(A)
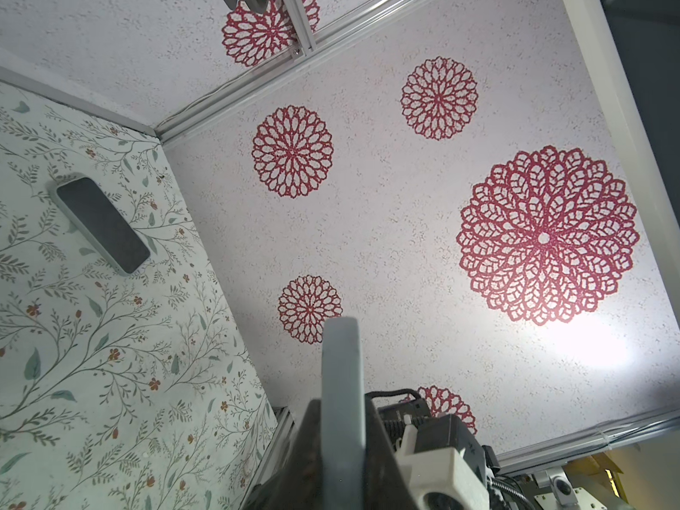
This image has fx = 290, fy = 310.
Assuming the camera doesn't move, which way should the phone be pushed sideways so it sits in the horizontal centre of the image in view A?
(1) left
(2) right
(2) right
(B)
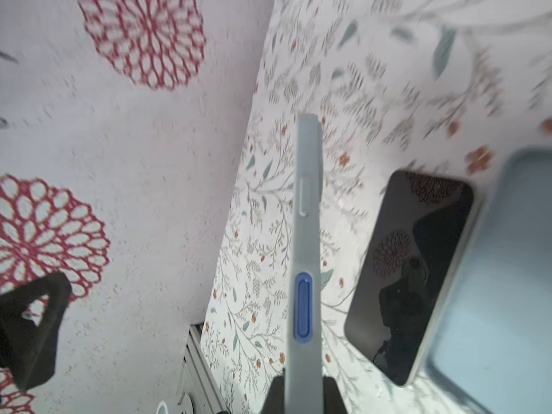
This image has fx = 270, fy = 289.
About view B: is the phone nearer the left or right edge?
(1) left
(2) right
(2) right
